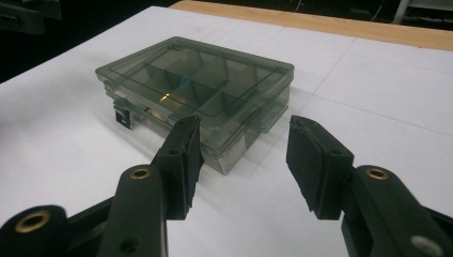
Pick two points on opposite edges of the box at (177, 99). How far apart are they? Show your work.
Physical size ≈ 20.8 cm
Edge pixels: (100, 80), (274, 123)
Size in the image = √((274 − 100)² + (123 − 80)²) = 179 px
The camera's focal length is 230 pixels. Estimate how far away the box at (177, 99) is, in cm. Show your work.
Depth = focal length × physical size ÷ size in the image = 230 × 20.8 ÷ 179 = 26.7 cm
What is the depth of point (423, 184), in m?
0.186
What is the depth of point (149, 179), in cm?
6.8
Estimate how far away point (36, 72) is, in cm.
45.1
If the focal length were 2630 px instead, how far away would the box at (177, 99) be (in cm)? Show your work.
Depth = focal length × physical size ÷ size in the image = 2630 × 20.8 ÷ 179 = 305.6 cm
